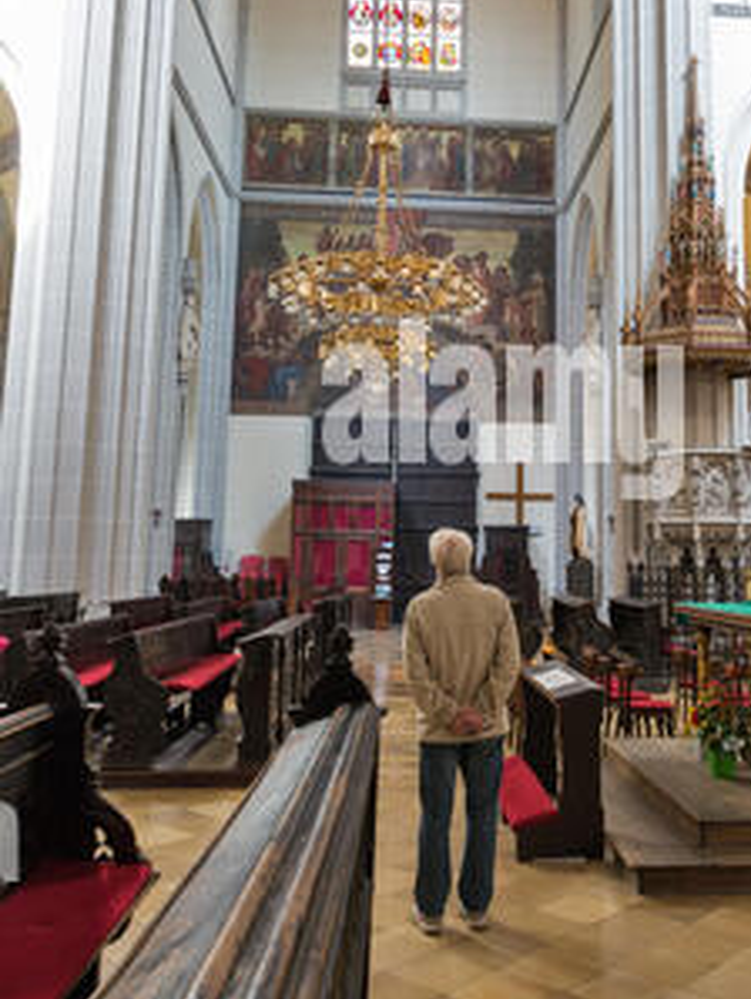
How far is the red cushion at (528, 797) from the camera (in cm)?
460.2
